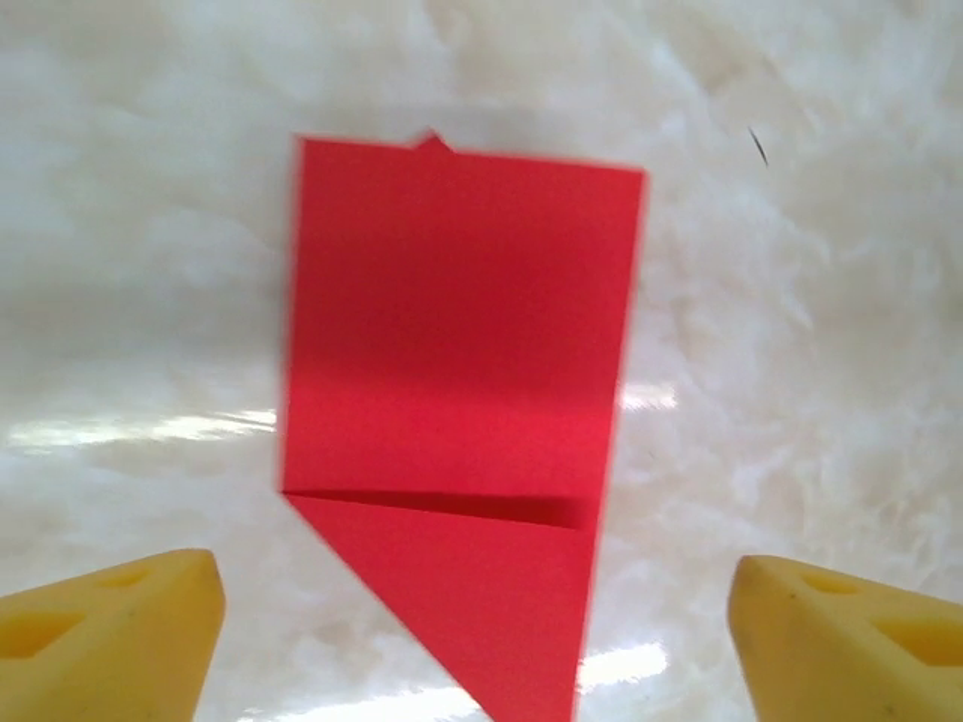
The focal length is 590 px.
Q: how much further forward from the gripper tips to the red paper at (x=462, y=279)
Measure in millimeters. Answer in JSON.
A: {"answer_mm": 105}
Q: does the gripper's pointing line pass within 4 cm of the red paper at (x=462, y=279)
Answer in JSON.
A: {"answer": true}
